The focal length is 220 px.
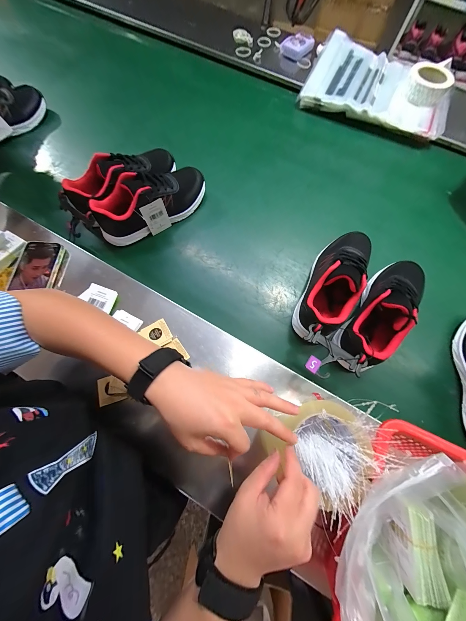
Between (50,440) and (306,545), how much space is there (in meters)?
0.26

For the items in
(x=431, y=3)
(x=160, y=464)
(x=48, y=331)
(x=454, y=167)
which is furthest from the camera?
(x=431, y=3)

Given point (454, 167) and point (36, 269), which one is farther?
point (454, 167)

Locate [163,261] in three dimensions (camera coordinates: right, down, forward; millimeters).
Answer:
(-149, -107, 466)

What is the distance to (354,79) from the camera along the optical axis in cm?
62.5

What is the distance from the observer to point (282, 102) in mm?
656

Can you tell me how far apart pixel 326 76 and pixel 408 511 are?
0.97 metres

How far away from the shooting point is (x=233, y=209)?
0.53 m

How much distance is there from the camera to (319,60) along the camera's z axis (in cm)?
63.9

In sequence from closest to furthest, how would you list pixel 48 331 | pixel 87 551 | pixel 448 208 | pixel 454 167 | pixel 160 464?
pixel 87 551
pixel 48 331
pixel 160 464
pixel 448 208
pixel 454 167

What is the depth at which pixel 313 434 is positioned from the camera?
9.79 inches

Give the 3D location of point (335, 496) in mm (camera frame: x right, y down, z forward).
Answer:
(106, 194, 225)

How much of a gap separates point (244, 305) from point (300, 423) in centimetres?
25.3

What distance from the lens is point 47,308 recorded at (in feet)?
0.81

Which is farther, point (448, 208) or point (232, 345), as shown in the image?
point (448, 208)

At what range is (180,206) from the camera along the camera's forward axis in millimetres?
484

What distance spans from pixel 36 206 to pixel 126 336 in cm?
47.6

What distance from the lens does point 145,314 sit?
408mm

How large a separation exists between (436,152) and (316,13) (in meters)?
1.37

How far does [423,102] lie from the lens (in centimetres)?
60.0

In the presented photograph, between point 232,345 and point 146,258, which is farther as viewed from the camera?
point 146,258

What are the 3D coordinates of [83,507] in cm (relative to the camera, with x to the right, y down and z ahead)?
(-14.4, 19.0, 20.9)

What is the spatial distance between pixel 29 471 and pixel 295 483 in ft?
0.77
